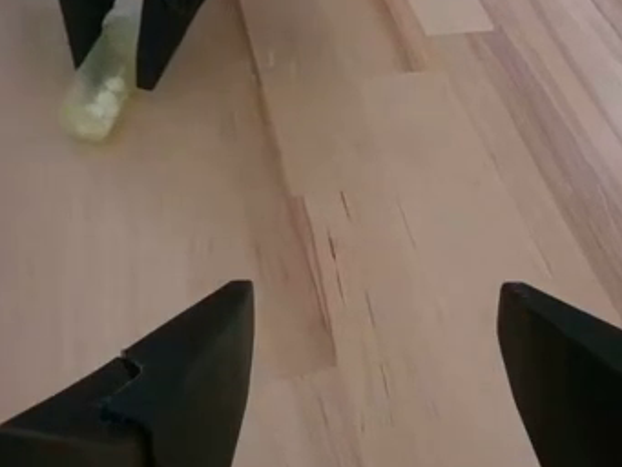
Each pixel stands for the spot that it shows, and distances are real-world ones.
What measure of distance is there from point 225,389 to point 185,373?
0.016m

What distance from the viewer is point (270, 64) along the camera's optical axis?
0.944 feet

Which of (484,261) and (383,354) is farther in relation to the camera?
(484,261)

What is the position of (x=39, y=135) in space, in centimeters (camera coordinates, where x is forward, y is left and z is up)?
(25.1, 11.5, 4.1)

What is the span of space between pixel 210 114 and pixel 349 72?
7.3 centimetres

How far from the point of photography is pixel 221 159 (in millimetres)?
253

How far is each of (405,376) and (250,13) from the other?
20.4 centimetres

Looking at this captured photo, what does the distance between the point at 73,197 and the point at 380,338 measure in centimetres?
13.1

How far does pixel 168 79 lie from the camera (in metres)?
0.276

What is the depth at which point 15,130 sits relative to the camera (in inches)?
9.93

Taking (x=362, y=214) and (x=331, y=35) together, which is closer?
(x=362, y=214)

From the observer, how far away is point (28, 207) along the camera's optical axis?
23.2 cm

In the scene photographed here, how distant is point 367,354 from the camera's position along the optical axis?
21.1 cm

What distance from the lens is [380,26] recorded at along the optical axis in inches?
12.24

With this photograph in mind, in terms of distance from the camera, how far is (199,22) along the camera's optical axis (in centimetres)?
30.0

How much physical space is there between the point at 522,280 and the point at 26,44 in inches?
9.82

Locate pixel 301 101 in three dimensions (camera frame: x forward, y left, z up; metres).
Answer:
(0.275, 0.004, 0.062)

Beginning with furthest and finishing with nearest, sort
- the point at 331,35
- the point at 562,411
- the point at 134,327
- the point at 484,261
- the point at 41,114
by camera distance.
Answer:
the point at 331,35
the point at 41,114
the point at 484,261
the point at 134,327
the point at 562,411

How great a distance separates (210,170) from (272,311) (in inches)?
2.72

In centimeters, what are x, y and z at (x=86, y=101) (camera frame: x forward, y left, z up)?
(25.4, 9.6, 5.7)

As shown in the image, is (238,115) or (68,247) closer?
(68,247)

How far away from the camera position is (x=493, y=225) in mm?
245

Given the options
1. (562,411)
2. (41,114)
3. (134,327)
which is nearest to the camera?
(562,411)
